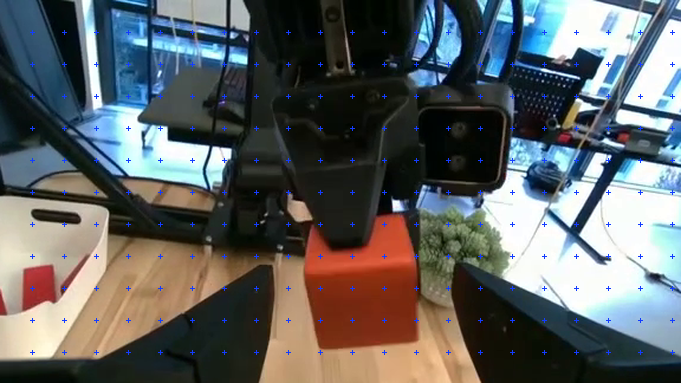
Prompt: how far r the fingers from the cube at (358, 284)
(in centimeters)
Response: 0.4

